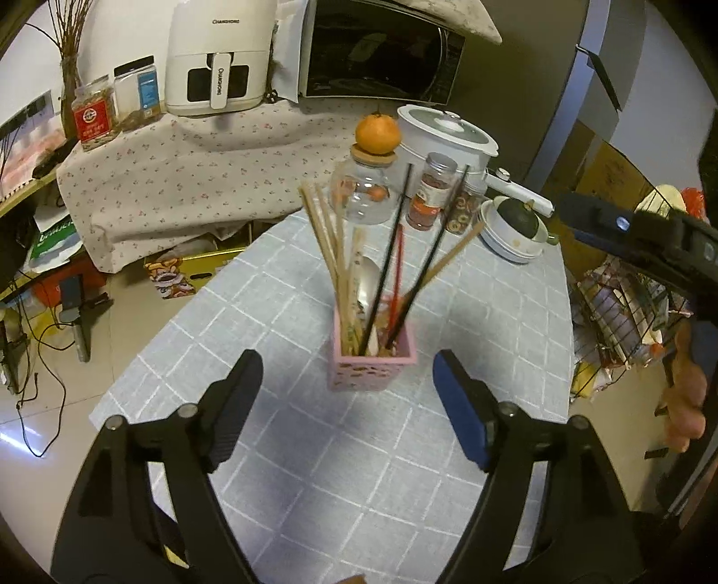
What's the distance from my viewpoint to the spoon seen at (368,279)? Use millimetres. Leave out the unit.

264

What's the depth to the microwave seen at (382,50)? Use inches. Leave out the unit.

17.5

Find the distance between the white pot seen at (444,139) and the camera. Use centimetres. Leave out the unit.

43.4

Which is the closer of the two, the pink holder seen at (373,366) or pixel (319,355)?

pink holder seen at (373,366)

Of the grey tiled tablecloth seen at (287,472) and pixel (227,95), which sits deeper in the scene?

pixel (227,95)

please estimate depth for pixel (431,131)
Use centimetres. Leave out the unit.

43.8

